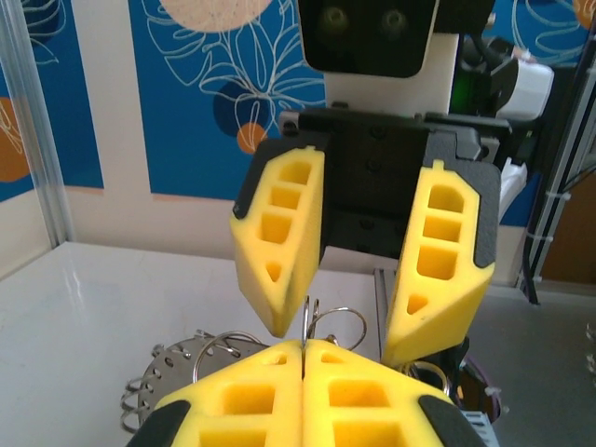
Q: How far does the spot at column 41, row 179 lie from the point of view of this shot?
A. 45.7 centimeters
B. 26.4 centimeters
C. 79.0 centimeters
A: C
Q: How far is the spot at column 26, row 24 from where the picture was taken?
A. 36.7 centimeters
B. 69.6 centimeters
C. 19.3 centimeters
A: B
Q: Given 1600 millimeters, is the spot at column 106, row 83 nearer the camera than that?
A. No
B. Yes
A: B
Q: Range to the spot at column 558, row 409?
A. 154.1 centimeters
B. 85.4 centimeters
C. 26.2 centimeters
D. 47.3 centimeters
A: D
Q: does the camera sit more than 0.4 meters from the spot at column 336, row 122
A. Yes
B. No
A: B
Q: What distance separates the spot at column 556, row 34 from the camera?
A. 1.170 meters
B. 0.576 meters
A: B
